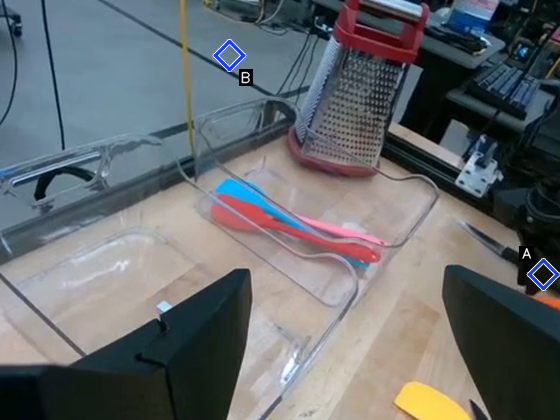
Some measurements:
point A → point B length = 3.46 m
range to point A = 0.44 m
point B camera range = 3.49 m
